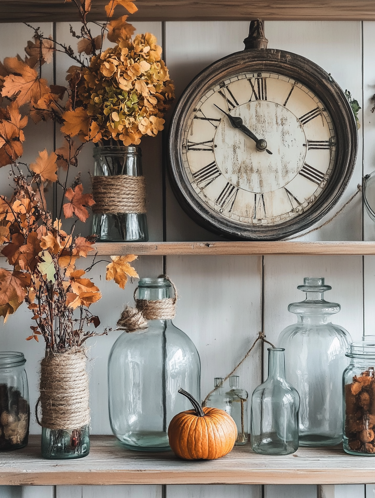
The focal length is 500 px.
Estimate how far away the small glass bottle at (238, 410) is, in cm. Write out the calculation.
Edges: (233, 375), (245, 444)
Physical size ≈ 14.5 cm
Apparent size = sqrt((245 - 233)^2 + (444 - 375)^2) = 70 px
Distance = focal length * physical size / apparent size = 500 * 14.5 / 70 = 103.6 cm
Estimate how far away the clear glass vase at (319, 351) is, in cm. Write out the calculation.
Edges: (315, 277), (315, 446)
Physical size ≈ 34.3 cm
Apparent size = 446 - 277 = 169 px
Distance = focal length * physical size / apparent size = 500 * 34.3 / 169 = 101.5 cm
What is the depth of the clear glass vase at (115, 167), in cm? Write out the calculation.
Edges: (119, 145), (119, 241)
Physical size ≈ 19.1 cm
Apparent size = 241 - 145 = 96 px
Distance = focal length * physical size / apparent size = 500 * 19.1 / 96 = 99.5 cm
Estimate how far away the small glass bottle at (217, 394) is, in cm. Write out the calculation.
Edges: (222, 378), (216, 408)
Physical size ≈ 6.4 cm
Apparent size = sqrt((222 - 216)^2 + (408 - 378)^2) = 31 px
Distance = focal length * physical size / apparent size = 500 * 6.4 / 31 = 103.2 cm
